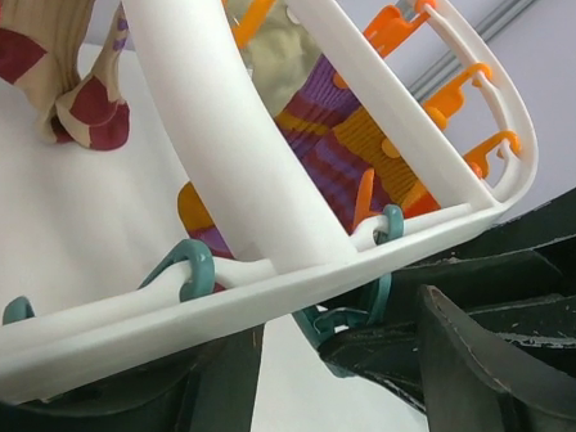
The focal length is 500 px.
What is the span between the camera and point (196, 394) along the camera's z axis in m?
0.08

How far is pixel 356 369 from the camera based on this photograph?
154 mm

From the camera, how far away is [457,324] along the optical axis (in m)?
0.11

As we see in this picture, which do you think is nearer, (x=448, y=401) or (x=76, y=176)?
(x=448, y=401)

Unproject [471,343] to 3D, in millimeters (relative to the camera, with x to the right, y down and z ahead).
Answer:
(36, 25, 95)

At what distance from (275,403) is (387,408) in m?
0.16

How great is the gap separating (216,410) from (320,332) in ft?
0.23

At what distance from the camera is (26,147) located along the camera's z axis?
53.1 centimetres

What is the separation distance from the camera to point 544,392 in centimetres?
7.0

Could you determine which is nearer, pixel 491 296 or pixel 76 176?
pixel 491 296

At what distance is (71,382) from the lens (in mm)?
86

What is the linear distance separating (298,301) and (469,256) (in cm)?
8.2

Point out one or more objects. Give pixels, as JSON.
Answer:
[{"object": "purple striped sock", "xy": [328, 117]}]

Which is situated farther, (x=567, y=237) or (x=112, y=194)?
(x=112, y=194)

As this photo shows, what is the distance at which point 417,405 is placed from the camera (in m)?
0.17

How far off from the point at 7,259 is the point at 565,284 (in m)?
0.46

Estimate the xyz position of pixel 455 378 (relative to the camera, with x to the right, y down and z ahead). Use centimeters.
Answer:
(3.3, 3.2, 9.4)

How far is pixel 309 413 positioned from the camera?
0.55 meters
